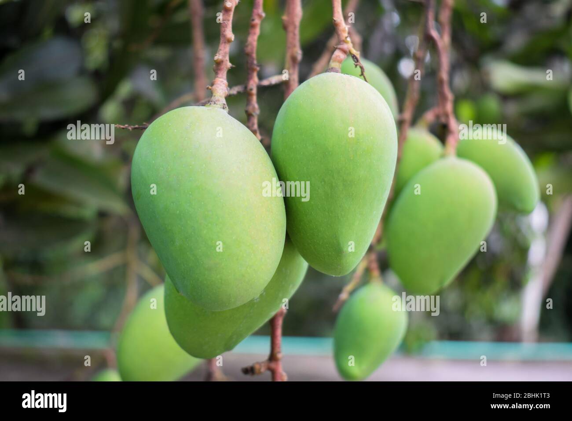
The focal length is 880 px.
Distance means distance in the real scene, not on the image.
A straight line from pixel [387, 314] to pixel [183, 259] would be 27.8 centimeters long.
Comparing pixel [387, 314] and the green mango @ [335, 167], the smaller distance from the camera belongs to the green mango @ [335, 167].
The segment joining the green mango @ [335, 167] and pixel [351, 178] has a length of 1.1 centimeters.
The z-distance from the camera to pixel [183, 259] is 46.5 centimeters.
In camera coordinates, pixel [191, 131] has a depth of 46.6 centimeters.
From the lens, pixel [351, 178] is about 47.9 centimeters away.
